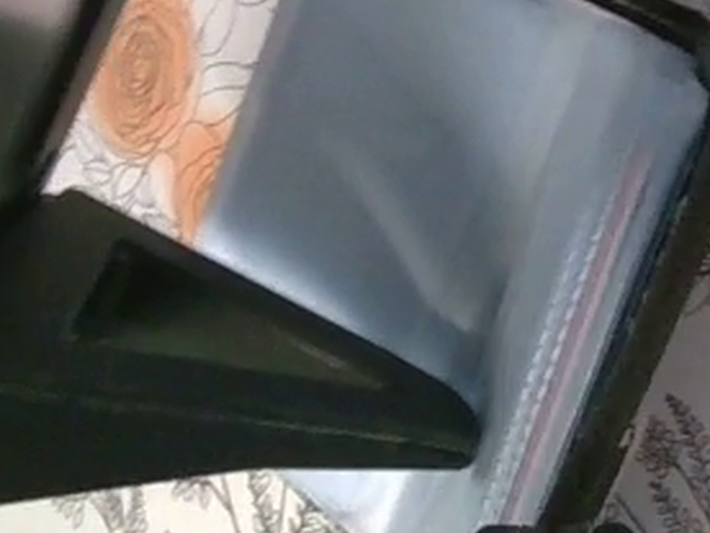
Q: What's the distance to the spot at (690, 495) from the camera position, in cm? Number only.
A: 15.5
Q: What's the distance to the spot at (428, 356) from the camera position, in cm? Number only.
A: 17.8
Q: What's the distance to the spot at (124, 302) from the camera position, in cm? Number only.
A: 17.0
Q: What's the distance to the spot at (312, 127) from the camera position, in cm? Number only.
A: 19.9
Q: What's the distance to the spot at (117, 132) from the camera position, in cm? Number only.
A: 25.8
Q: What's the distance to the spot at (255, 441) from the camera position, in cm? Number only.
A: 14.9
